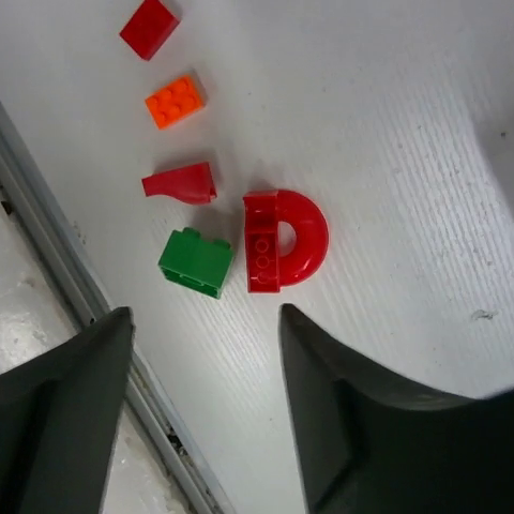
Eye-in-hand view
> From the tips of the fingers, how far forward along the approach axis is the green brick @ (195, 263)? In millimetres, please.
45 mm.
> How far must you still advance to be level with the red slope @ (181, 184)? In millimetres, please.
79 mm.
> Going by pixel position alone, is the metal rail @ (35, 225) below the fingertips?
No.
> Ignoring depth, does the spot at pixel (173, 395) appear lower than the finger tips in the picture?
Yes.
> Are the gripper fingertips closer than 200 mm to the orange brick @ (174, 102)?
Yes.
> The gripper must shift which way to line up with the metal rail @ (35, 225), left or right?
Left.
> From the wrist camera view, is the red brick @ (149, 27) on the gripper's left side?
Yes.
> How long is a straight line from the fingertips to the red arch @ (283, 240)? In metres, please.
0.082 m.
